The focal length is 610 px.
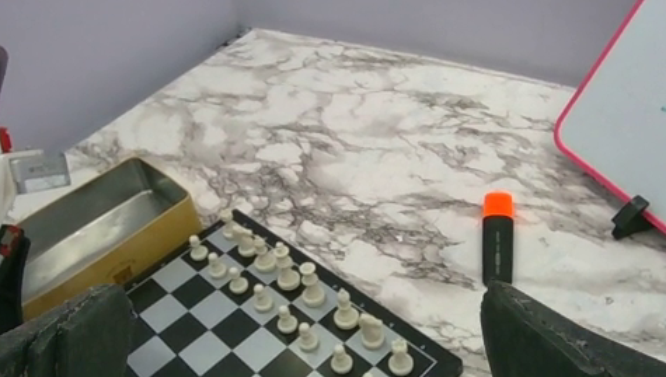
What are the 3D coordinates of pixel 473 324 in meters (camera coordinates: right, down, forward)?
(0.111, 0.108, 0.481)

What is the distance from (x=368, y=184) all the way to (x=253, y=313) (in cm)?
20.3

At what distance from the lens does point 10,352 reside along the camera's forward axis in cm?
9.6

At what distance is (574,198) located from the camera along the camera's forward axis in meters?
0.576

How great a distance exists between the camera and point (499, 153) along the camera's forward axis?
2.116 ft

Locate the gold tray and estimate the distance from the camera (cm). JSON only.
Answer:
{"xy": [75, 223], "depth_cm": 62.9}

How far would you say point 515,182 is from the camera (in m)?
0.607

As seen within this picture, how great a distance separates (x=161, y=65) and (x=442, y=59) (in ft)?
1.381

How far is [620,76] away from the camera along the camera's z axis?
562mm

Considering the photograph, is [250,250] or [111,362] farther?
[250,250]

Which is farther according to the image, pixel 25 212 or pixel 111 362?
pixel 25 212

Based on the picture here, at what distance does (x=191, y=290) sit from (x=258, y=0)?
0.592m

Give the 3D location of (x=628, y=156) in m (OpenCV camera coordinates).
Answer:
(0.260, -0.028, 0.539)

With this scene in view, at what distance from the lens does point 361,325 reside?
1.553 feet

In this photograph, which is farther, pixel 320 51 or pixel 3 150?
pixel 320 51

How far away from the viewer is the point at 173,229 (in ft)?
1.885

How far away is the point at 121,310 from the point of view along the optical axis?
0.141 meters

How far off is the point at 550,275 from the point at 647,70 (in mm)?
202
